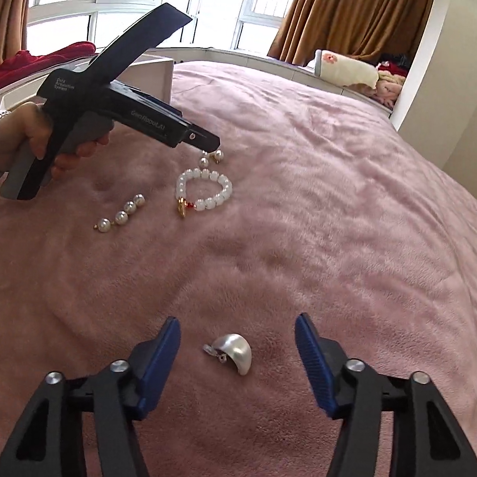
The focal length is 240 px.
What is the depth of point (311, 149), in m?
0.326
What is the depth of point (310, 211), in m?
0.222
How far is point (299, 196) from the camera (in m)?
0.235
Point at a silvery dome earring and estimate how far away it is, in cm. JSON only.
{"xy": [234, 351], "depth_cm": 12.4}
